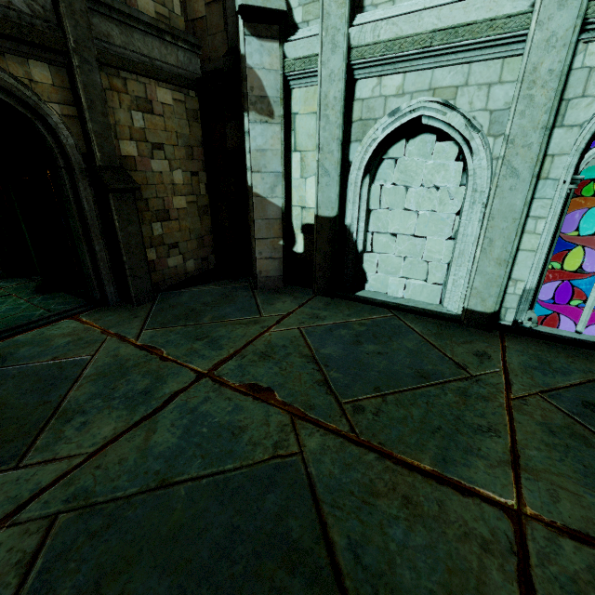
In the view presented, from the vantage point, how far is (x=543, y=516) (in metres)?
2.72

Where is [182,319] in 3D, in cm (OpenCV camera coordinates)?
(-246, 47, 638)

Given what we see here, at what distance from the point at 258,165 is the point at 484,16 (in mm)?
4601

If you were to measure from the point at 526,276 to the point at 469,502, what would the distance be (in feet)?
14.5

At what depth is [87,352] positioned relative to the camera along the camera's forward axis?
17.0ft

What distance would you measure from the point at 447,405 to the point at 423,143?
5.05 metres

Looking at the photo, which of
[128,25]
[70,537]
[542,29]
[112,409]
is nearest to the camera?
[70,537]

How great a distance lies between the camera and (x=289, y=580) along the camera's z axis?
7.50 ft

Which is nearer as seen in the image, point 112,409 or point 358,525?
point 358,525

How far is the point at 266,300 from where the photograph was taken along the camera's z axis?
288 inches

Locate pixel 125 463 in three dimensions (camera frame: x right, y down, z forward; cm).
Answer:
(-185, 179, 321)

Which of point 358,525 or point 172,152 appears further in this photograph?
point 172,152

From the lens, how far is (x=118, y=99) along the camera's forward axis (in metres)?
6.12

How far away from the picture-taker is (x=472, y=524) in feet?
8.72

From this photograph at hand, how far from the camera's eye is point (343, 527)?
2.63m

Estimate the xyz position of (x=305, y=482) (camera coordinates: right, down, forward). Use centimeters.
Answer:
(8, 188, 301)

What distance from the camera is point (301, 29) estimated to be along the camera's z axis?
6086mm

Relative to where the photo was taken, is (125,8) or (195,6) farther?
(195,6)

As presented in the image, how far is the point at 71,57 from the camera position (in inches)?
207

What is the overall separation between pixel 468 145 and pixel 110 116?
23.0ft

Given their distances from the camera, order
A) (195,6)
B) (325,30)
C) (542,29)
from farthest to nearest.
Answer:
(195,6)
(325,30)
(542,29)

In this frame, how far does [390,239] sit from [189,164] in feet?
18.2

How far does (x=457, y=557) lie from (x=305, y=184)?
6.86m
